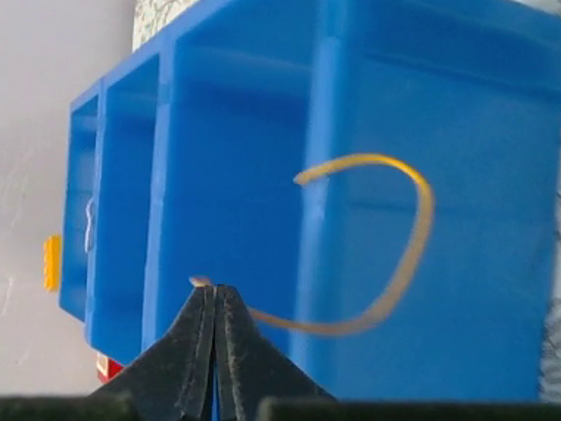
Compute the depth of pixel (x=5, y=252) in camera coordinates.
77.6 centimeters
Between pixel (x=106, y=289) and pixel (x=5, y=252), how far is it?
43.8 centimeters
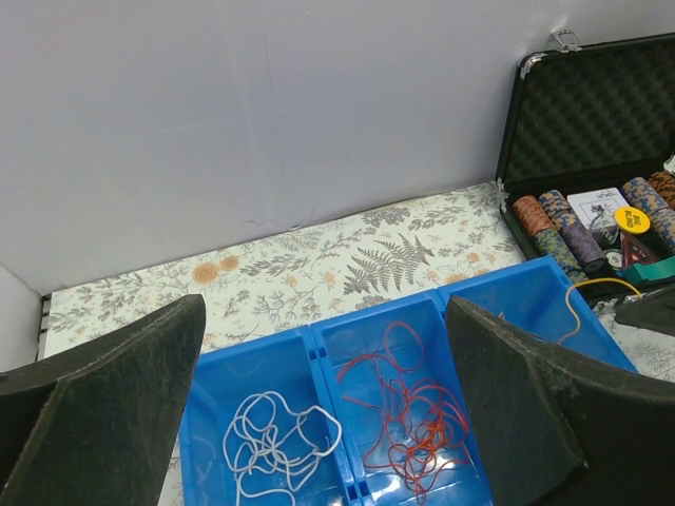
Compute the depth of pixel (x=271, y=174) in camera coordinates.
57.8 centimeters
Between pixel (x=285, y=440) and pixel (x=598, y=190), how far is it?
61.4 centimeters
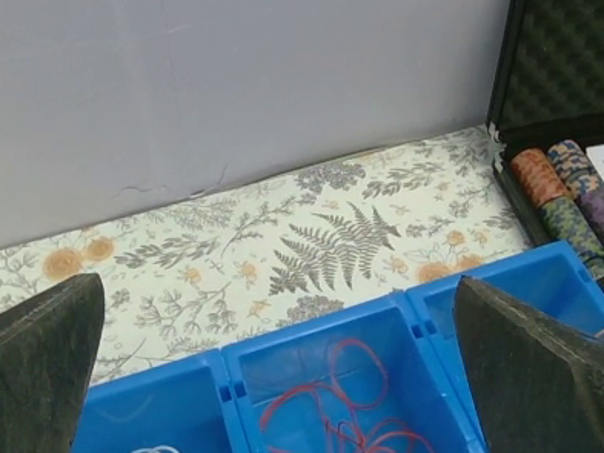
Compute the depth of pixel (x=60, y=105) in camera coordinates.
50.8 centimeters
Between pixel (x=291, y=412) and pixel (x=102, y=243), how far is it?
27.1 centimeters
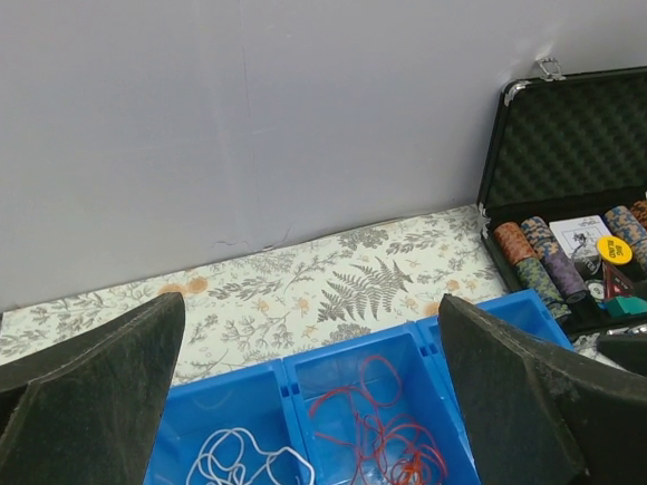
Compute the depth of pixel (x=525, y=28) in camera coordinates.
52.8 centimeters
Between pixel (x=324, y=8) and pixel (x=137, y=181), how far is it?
28.2 centimeters
